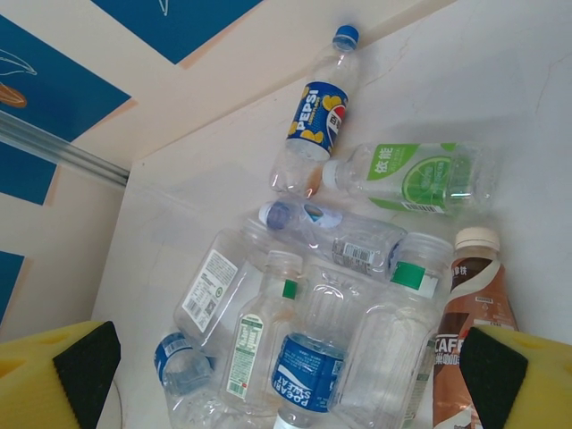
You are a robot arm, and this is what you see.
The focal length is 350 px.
Q: If this photo were rotated 90 degrees counterclockwise, would the brown bottle seen at (x=477, y=301) end up nearer the top or bottom?
A: Top.
Q: During a left-to-right gripper sweep in the camera's view, is the brown bottle seen at (x=477, y=301) reached before or after the gripper's present spot?
A: After.
Q: Were both items moved onto the same ray from the camera without changing their distances, which would be the occluded one, the blue-labelled bottle seen at (x=334, y=76) or the brown bottle seen at (x=477, y=301)?
A: The blue-labelled bottle.
Q: If the picture were mirrored top-to-bottom, would the blue-labelled bottle seen at (x=334, y=76) then sit nearer the top edge than the lime-labelled bottle seen at (x=430, y=178)?
A: No.
Q: For a viewer looking at a mirror reflection of this photo, which item sits on the left-hand side, the lime-labelled bottle seen at (x=430, y=178) or the blue-labelled bottle seen at (x=334, y=76)?
A: The lime-labelled bottle.
Q: Does a push to the left in the image carry the blue-labelled bottle seen at (x=334, y=76) away from or toward the lime-labelled bottle seen at (x=430, y=178)?
A: Away from.
